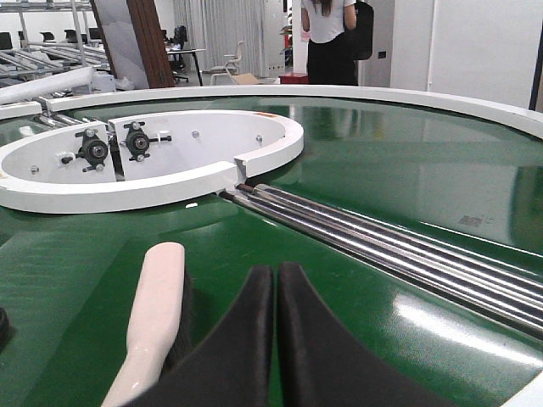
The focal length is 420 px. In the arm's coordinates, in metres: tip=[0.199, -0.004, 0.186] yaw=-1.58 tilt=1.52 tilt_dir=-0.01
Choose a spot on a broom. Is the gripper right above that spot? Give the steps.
Broom: pixel (157, 315)
Where the gripper would land: (271, 293)
Gap right in the image ≈ -0.084 m
Gap up in the image ≈ 0.144 m (measured parallel to the ground, though from here the point appears below the landing spot)
Image right, in the arm's axes = (cos(yaw), sin(yaw)) = (cos(-1.58), sin(-1.58)) = (-0.009, -1.000)
Image up, in the arm's axes = (-sin(yaw), cos(yaw)) = (1.000, -0.009)
Move = gap right × image right + gap up × image up = -0.084 × (-0.009, -1.000) + 0.144 × (1.000, -0.009) = (0.145, 0.083) m
Target = tip + move = (0.199, -0.004) + (0.145, 0.083) = (0.344, 0.079) m
Distance to move = √(0.145² + 0.083²) = 0.167 m
Lined up (within 0.02 m)? 0.167 ≥ 0.02, so no
